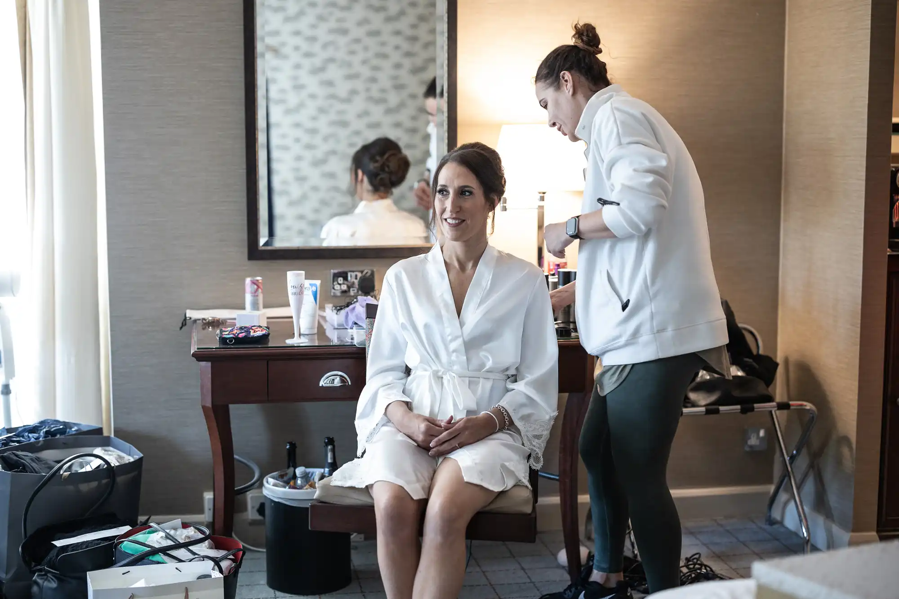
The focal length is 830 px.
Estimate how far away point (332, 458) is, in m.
2.52
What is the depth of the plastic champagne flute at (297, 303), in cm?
239.3
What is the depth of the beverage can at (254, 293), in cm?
258.6
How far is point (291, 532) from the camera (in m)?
2.42
